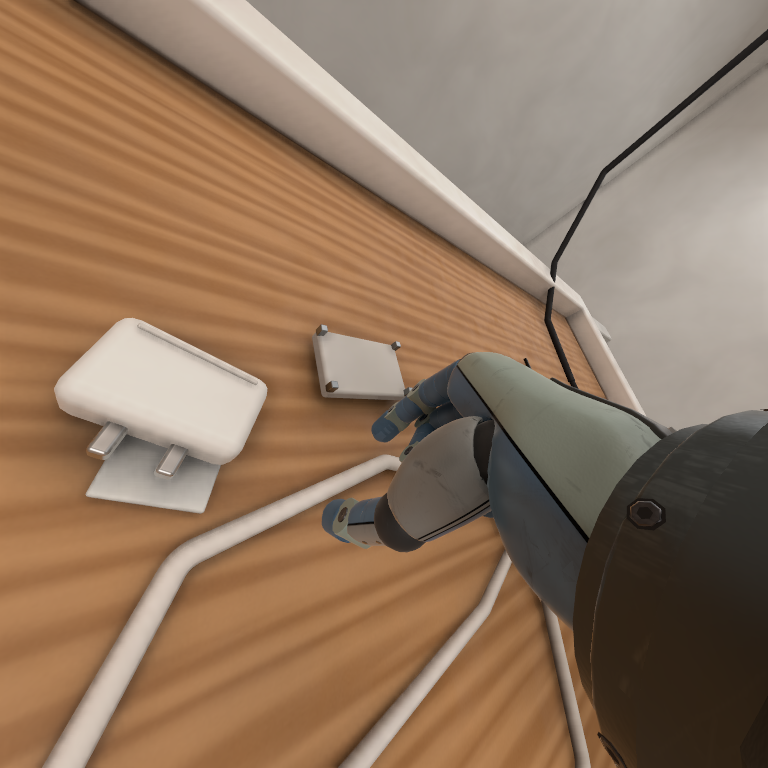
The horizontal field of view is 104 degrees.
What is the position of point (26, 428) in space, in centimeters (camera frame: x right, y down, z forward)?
(-15.3, 1.9, 12.7)

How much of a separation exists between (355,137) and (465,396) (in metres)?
0.409

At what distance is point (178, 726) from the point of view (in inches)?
4.77

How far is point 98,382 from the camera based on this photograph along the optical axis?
0.125 m

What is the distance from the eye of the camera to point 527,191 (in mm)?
1856

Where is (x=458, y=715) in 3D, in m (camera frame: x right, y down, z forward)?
(0.050, 0.222, 0.199)

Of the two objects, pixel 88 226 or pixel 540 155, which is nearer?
pixel 88 226

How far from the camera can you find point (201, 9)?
0.248 metres

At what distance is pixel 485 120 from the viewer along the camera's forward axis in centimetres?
142.3

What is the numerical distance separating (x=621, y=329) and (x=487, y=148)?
4.315 ft

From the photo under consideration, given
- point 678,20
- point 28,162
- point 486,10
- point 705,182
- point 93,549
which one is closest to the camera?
point 93,549

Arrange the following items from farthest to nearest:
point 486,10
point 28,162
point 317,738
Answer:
point 486,10
point 28,162
point 317,738

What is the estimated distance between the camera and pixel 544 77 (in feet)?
4.314

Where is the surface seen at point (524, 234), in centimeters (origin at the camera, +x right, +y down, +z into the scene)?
(104.3, -111.0, 220.5)

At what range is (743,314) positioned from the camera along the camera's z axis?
4.844 ft

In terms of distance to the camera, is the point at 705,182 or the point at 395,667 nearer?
the point at 395,667

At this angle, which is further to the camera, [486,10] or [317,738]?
[486,10]

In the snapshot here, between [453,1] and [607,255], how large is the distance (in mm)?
1562

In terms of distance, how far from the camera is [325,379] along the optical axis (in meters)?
0.221

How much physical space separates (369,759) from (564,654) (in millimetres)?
225

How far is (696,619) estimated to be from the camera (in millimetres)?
27

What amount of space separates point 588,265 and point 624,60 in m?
0.972

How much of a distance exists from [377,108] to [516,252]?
1.152m
